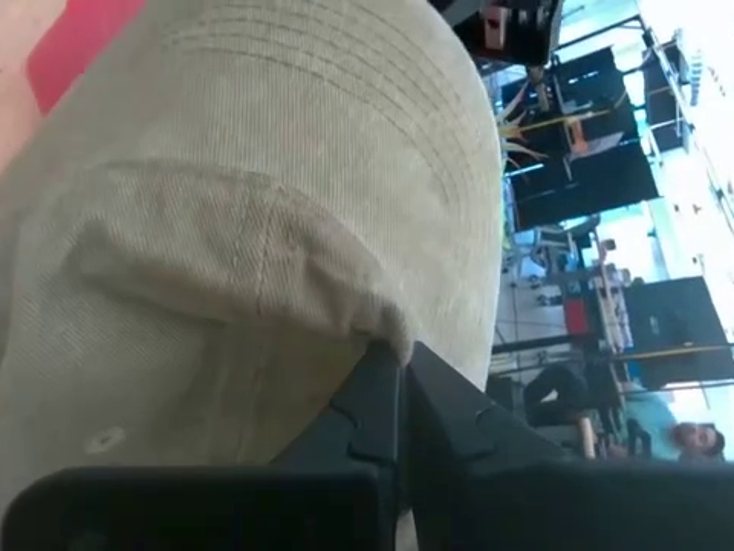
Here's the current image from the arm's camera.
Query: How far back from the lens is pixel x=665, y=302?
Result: Somewhere near 11.8 feet.
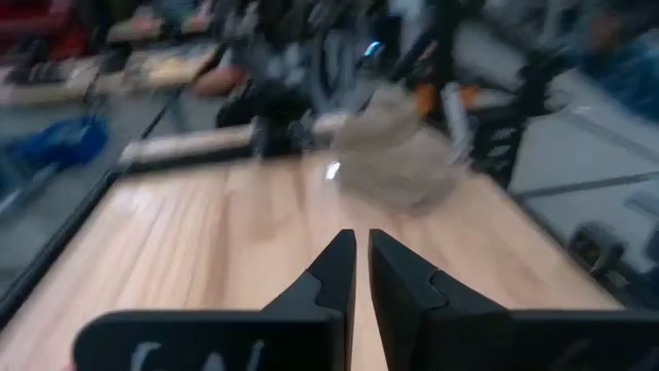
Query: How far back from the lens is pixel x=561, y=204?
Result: Somewhere near 5.8 feet.
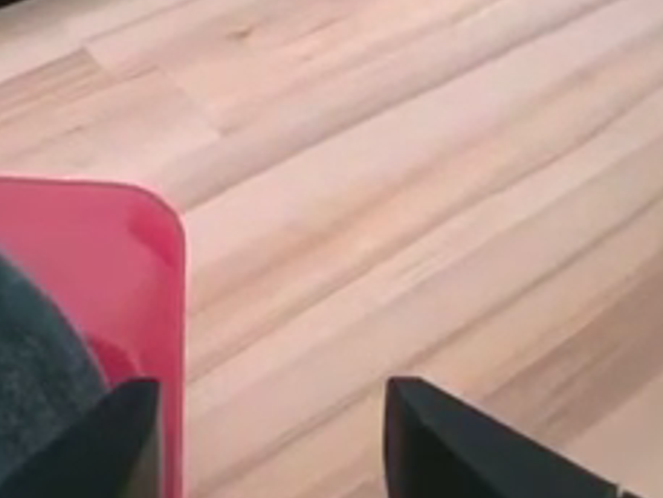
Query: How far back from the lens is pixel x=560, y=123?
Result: Somewhere near 1.4 feet.
